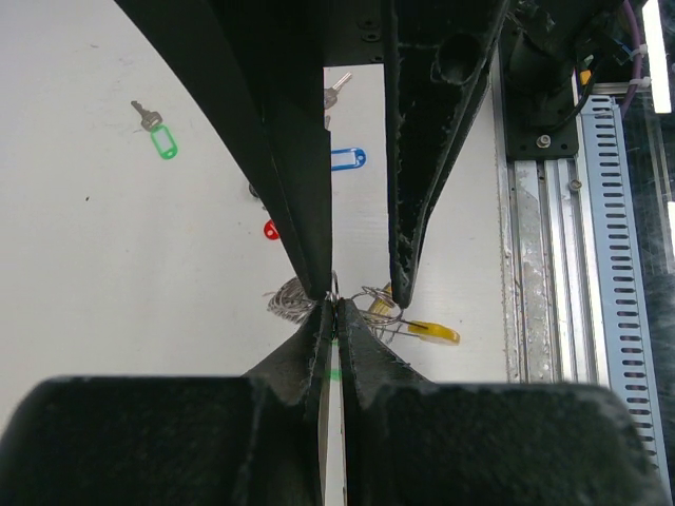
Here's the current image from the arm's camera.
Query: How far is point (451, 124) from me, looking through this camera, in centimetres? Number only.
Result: 8.5
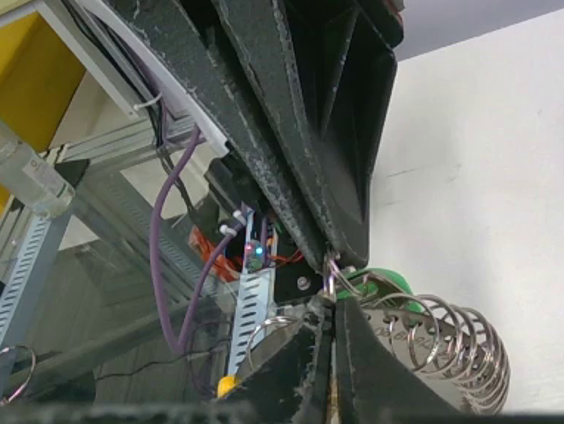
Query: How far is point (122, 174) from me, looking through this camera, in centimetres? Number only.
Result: 96.0
